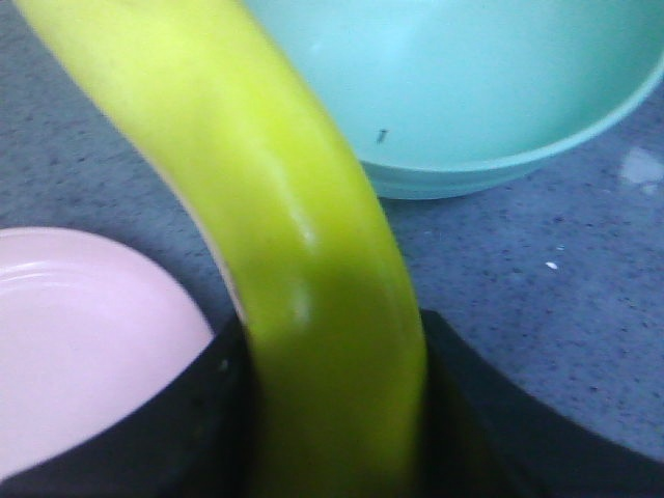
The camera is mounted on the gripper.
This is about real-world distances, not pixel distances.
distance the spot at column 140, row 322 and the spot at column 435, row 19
Roughly 0.227 metres in a straight line.
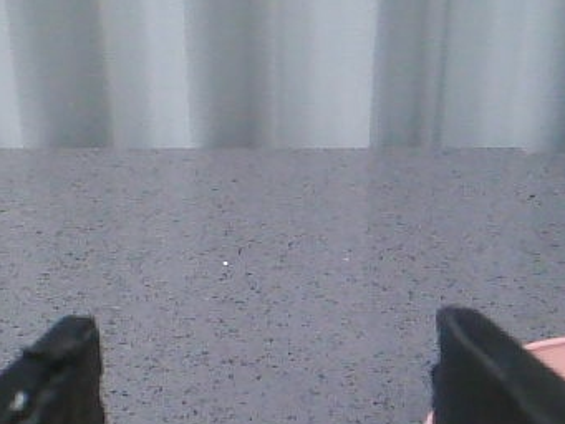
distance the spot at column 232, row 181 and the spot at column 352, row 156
Roughly 0.116 metres in a straight line.
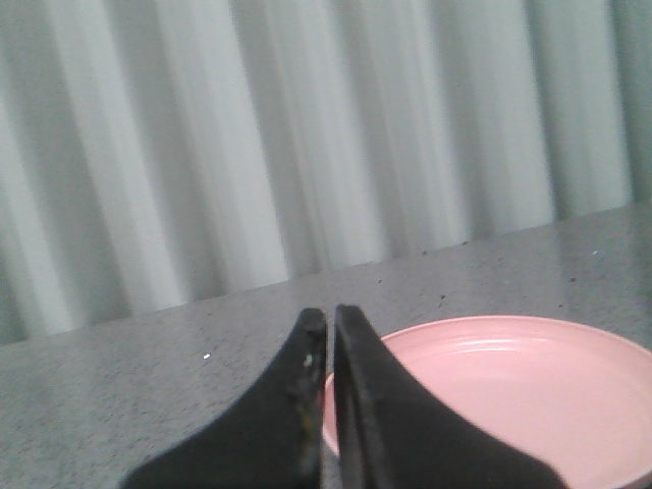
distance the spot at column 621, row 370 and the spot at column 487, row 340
Roughly 0.102 metres in a straight line.
